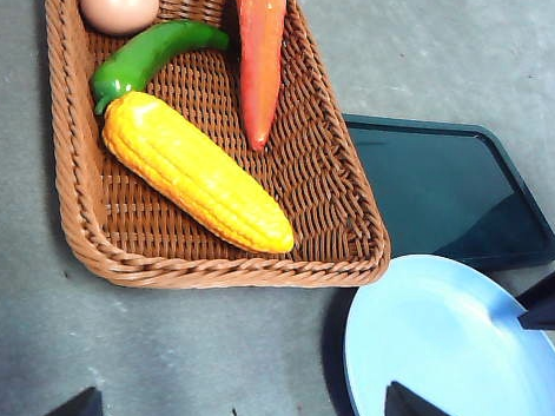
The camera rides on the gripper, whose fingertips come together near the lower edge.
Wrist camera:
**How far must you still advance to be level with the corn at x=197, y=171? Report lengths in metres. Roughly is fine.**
0.21

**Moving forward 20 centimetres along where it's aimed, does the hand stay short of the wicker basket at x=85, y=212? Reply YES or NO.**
NO

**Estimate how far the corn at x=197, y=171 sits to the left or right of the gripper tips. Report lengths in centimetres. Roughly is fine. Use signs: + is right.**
-3

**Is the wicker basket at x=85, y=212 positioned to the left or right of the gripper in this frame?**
left

